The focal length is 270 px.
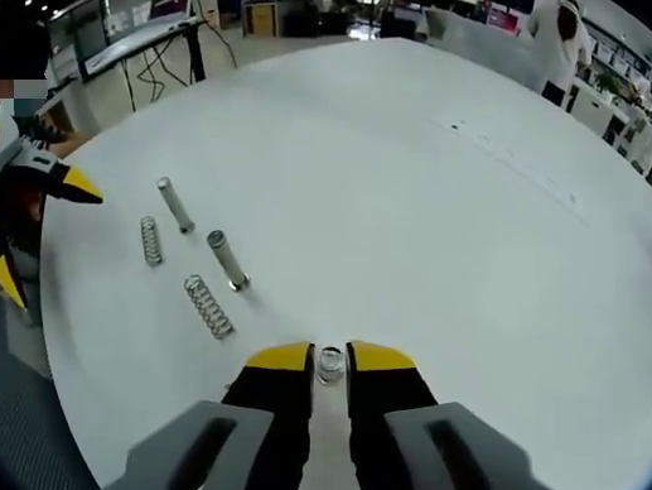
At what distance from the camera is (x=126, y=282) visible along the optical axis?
0.624 ft

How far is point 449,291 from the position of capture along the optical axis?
0.632ft

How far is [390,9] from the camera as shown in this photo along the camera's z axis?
9.684ft

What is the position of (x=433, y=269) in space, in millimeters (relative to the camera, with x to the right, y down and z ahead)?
(87, 21, 204)

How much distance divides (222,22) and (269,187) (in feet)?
18.499

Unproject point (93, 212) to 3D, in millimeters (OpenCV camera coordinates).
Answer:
(-292, -35, 240)

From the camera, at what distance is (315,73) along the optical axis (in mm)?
465

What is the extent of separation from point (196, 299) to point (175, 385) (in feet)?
0.227

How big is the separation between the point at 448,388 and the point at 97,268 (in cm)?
32.3

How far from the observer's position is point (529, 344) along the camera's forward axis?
15.9 cm

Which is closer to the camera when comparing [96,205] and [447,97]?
[96,205]

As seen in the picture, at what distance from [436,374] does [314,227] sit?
0.152 metres

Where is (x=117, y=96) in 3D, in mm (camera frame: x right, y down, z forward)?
(-2444, -1692, 2047)

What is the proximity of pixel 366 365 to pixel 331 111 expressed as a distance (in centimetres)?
36.0

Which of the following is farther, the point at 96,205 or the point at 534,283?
the point at 96,205

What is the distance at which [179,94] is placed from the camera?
0.435 metres

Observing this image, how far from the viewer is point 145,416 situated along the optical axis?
12.7 centimetres

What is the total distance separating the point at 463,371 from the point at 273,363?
0.141 meters

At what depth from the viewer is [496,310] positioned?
0.180 meters

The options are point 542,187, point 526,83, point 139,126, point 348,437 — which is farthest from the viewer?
point 526,83

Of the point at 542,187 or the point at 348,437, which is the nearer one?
the point at 348,437

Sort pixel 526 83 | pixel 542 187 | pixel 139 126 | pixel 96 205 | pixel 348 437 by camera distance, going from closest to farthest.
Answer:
pixel 348 437
pixel 96 205
pixel 542 187
pixel 139 126
pixel 526 83

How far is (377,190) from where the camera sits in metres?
0.258
